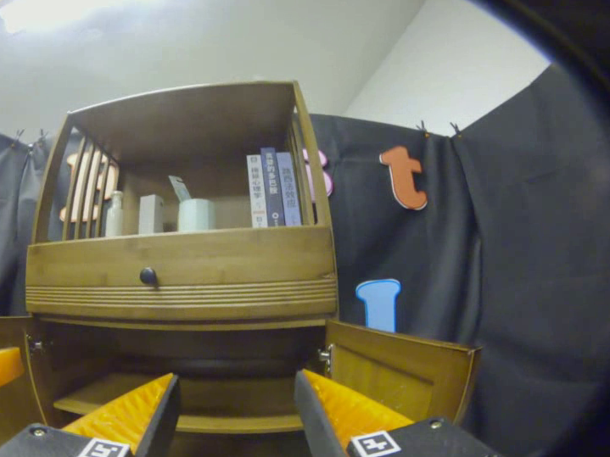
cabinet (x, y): [182, 274]
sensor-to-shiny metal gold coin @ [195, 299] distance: not in the image
